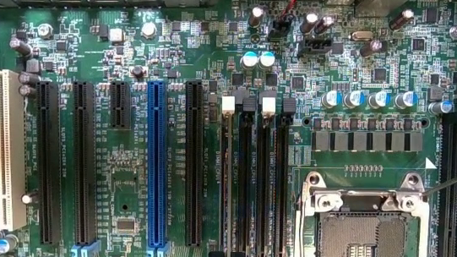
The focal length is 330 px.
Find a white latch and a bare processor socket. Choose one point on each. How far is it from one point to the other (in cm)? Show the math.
White latch: at (227, 104), depth ≈ 16.9 cm
Bare processor socket: at (361, 254), depth ≈ 18.9 cm
Difference in the image plane ≈ 11.3 cm
Depth difference = 18.9 - 16.9 = 2.0 cm
Straight-line distance = √(difference in the image plane² + depth difference²) = √(11.3² + 2.0²) = 11.5 cm
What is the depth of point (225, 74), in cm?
18.6
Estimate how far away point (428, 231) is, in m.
0.189
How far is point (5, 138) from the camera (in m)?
0.175
